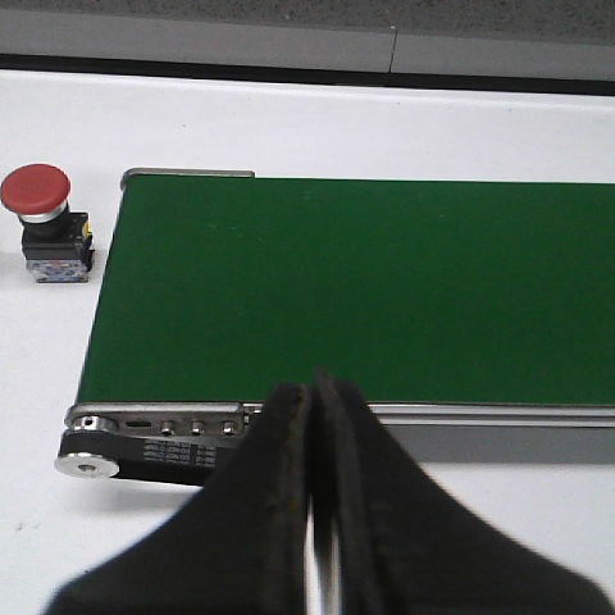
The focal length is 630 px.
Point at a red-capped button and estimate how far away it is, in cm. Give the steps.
Pixel: (35, 188)
Edge pixels: (0, 189), (69, 189)
Size in pixels = 69 - 0 = 69 px
True size ~ 3.8 cm
Depth = focal length * true size / size in pixels = 630 * 3.8 / 69 = 34.7 cm
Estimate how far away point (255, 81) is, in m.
0.550
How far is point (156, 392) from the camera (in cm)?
29.5
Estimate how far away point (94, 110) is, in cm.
51.6
